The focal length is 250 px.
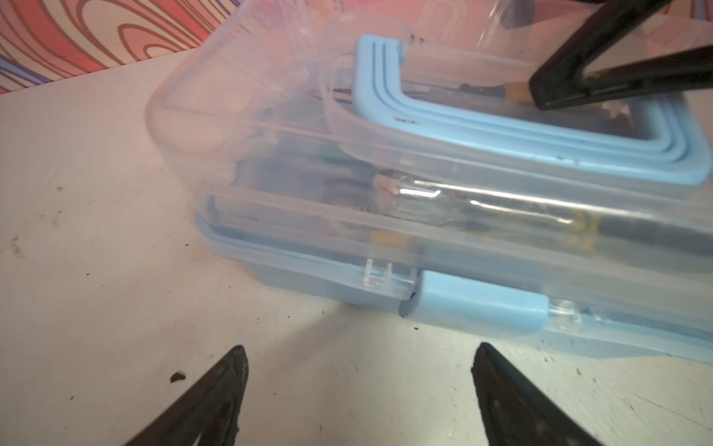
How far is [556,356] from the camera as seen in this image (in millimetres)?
164

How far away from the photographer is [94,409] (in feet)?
0.46

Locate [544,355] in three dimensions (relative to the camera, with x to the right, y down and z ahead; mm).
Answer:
(122, 84, 164)

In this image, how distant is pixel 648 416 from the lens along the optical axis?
150 mm

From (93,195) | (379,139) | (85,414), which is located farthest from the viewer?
(93,195)

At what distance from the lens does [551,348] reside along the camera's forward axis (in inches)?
6.54

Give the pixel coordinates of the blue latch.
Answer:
[478, 305]

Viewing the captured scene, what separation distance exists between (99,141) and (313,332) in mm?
271

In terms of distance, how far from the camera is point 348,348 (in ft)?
0.53

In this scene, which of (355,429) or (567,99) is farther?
(355,429)

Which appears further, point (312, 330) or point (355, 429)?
point (312, 330)

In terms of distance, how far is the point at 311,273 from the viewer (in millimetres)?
109

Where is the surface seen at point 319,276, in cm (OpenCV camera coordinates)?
(-1.7, 2.4, 10.9)

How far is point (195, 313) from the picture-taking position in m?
0.17

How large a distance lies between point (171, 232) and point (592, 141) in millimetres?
251

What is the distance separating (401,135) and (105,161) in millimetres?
286

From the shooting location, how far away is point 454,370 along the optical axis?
157 mm

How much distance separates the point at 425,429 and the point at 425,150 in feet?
0.48
